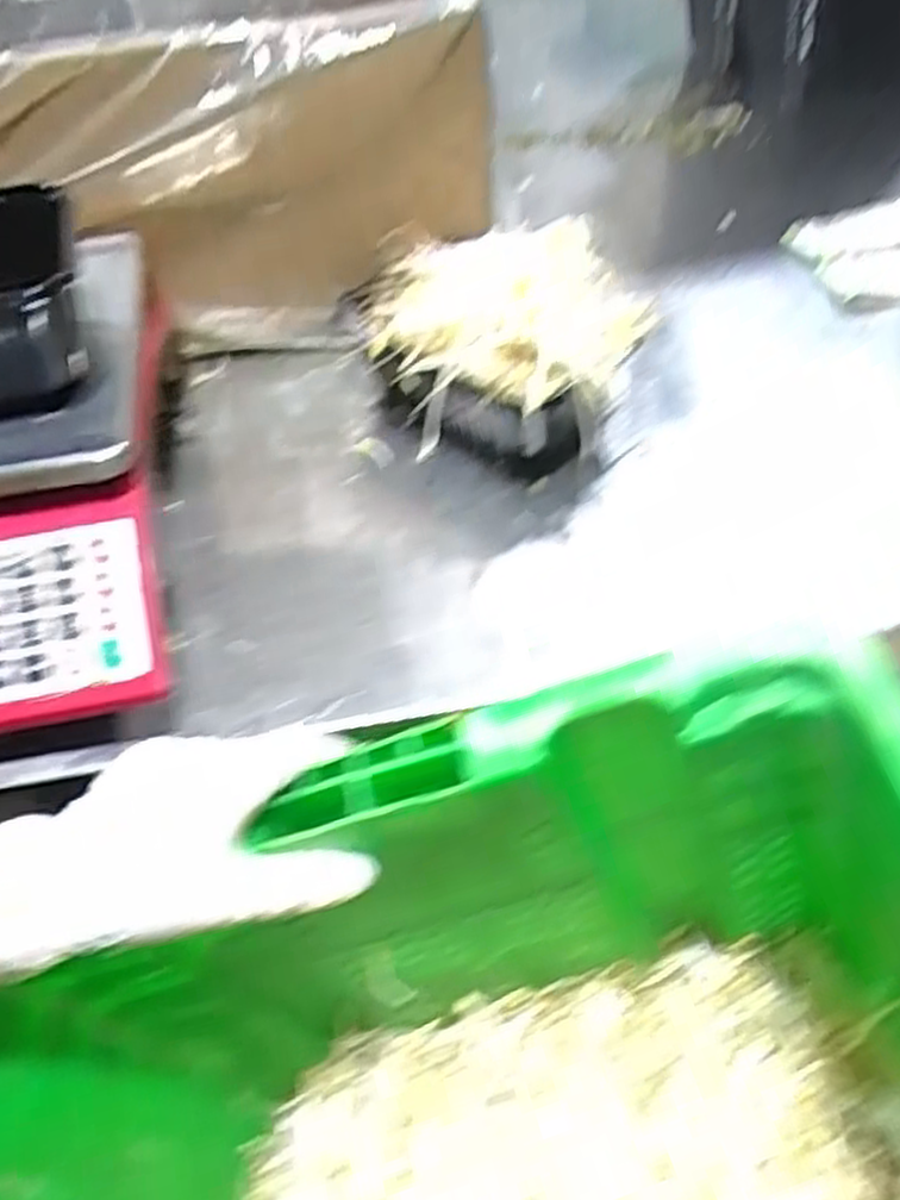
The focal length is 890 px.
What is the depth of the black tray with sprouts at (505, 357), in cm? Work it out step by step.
Endpoints: (357, 321), (657, 321)
True span ≈ 18.6 cm
Span in the image = 657 - 357 = 300 px
Depth = focal length × true span / span in the image = 890 × 18.6 / 300 = 55.2 cm
